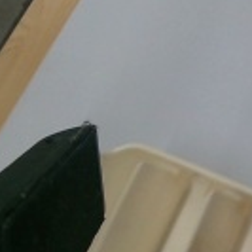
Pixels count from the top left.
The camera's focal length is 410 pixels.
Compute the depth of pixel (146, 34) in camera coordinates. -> Depth: 0.367 m.
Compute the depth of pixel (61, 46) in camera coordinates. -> Depth: 0.414 m.
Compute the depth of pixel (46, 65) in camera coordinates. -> Depth: 0.415 m.
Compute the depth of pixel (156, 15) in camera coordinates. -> Depth: 0.368 m.
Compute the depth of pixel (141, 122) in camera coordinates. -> Depth: 0.339 m.
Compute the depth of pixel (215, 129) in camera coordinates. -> Depth: 0.303 m.
